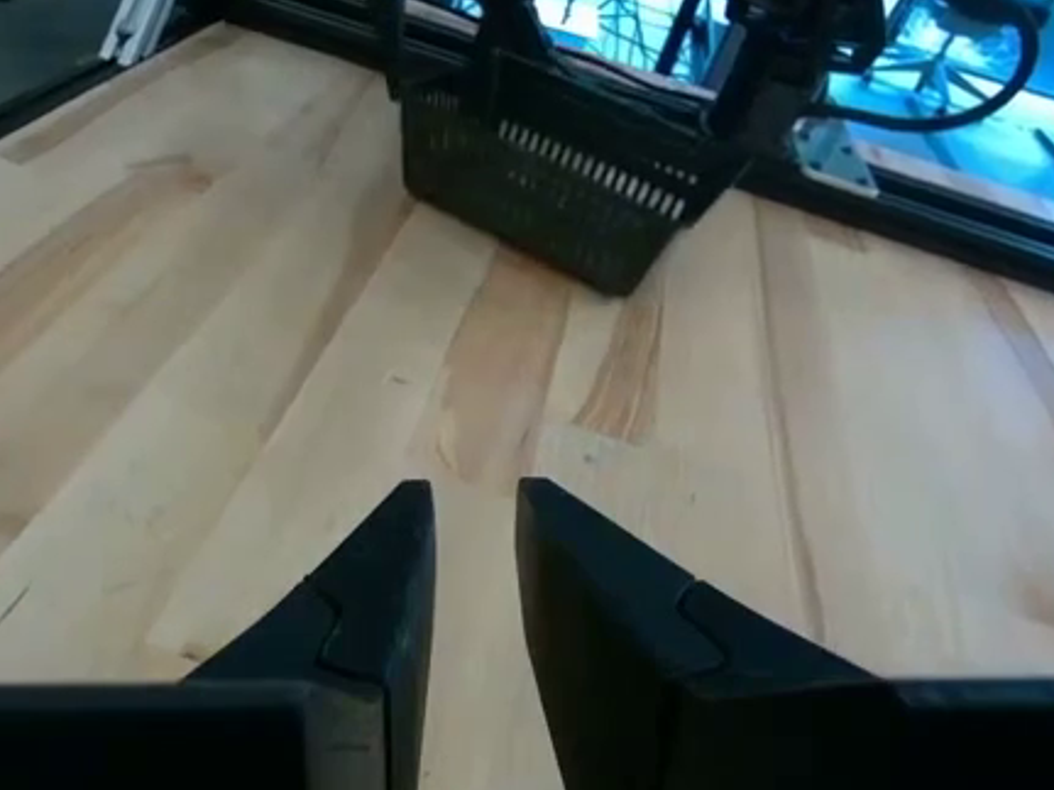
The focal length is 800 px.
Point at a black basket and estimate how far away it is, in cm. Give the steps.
Location: (575, 172)
Edge pixels: (419, 83), (691, 223)
Apparent size = sqrt((691 - 419)^2 + (223 - 83)^2) = 306 px
Real size ≈ 14.4 cm
Depth = focal length * real size / apparent size = 800 * 14.4 / 306 = 37.6 cm
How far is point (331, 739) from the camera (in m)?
0.04
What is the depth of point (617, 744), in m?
0.07
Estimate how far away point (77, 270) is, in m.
0.31
